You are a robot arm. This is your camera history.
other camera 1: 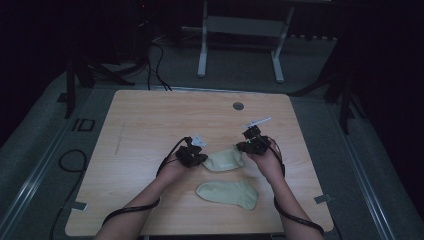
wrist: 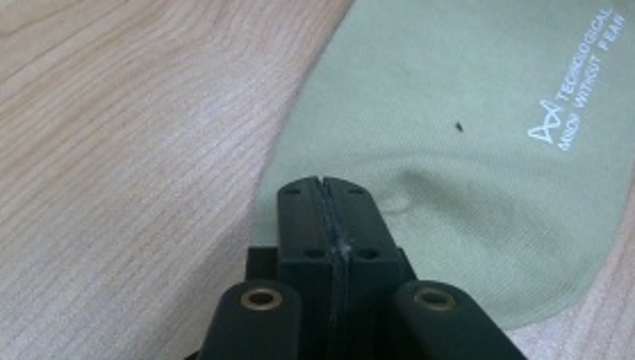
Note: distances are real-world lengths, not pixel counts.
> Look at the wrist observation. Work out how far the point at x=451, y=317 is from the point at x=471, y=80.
~0.08 metres.
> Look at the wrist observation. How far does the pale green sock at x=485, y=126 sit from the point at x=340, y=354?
~0.08 metres.
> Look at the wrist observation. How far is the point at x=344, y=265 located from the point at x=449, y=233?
~0.04 metres.
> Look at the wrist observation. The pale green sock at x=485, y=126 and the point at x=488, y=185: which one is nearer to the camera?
The point at x=488, y=185.
